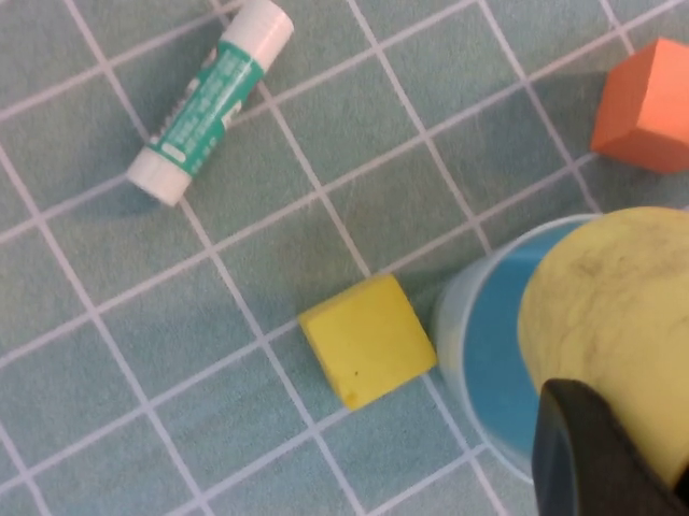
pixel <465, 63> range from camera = 282 millimetres
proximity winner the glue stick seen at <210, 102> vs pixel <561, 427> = pixel <561, 427>
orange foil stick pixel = no orange foil stick visible
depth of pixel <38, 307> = 247 millimetres
